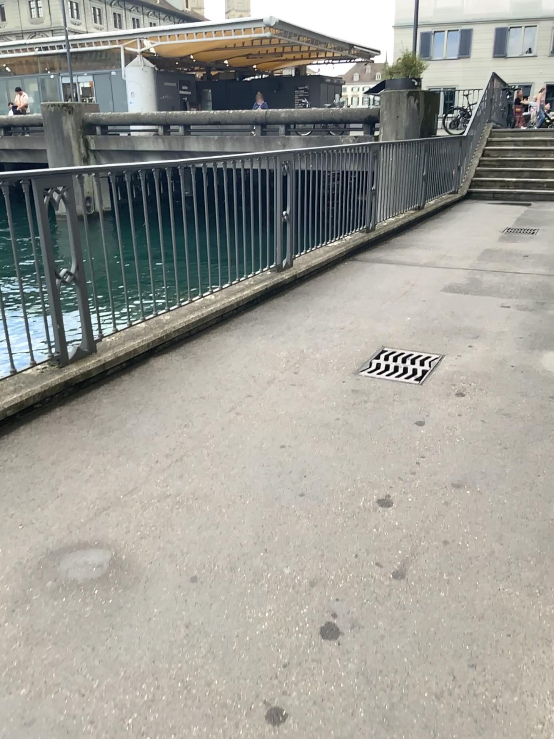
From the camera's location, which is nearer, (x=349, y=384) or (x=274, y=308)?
(x=349, y=384)

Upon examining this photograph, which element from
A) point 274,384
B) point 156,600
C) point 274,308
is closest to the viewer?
point 156,600

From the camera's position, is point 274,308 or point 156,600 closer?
point 156,600

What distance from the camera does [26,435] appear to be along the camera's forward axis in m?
2.87

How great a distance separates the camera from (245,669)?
1.61m

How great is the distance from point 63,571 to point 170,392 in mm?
1461

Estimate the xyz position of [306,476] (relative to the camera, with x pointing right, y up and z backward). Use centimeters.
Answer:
(12, -47, -251)

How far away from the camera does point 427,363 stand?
3.73 meters

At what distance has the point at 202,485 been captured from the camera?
8.04 ft

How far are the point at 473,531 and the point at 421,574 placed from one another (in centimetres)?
32

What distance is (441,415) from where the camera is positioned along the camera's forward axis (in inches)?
120

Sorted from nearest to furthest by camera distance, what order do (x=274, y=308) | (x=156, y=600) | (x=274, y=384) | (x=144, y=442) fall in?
(x=156, y=600) → (x=144, y=442) → (x=274, y=384) → (x=274, y=308)

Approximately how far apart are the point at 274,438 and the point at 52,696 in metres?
1.48

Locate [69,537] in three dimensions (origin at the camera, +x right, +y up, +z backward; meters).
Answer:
(-0.72, -0.61, -2.14)

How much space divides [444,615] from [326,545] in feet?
1.49

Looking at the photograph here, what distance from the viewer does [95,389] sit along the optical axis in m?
3.39

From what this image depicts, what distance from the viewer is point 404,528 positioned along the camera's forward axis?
217 centimetres

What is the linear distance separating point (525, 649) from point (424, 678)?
31cm

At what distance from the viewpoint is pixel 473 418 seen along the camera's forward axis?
300 cm

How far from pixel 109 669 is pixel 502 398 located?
236cm

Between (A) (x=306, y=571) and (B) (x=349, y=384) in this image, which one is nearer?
(A) (x=306, y=571)

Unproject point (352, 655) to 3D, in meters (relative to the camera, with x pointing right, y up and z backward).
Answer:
(0.20, -0.79, -1.64)

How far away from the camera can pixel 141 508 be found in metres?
2.30
